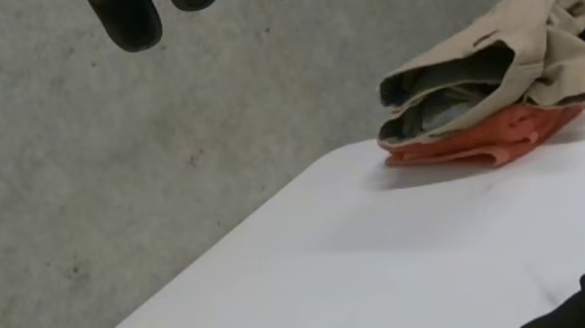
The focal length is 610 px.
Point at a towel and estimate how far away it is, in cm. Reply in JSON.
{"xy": [522, 53], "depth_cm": 52.5}
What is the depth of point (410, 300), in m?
0.45
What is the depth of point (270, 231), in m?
0.73
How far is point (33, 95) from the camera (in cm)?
63.8
